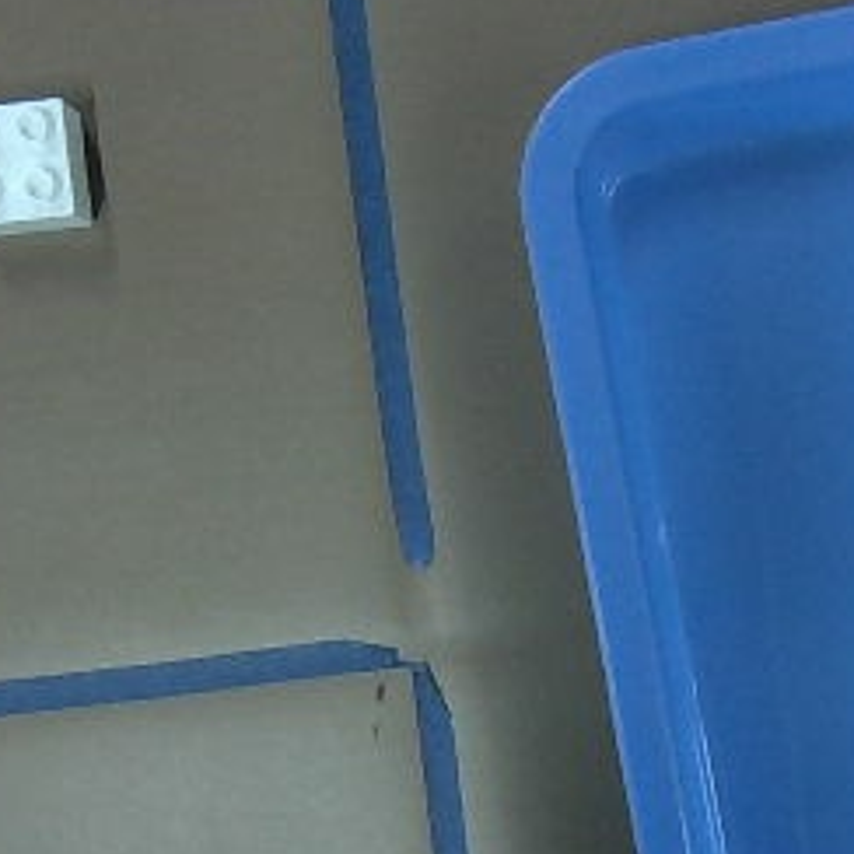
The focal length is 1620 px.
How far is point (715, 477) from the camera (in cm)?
46.2
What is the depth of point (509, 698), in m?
0.47
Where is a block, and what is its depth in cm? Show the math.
Pixel: (15, 155)
Endpoints: (13, 101), (27, 233)
Size in pixels = sqrt((27 - 13)**2 + (233 - 101)**2) = 133 px
Physical size ~ 3.6 cm
Distance = focal length * physical size / size in pixels = 1620 * 3.6 / 133 = 43.8 cm
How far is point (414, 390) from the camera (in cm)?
46.4
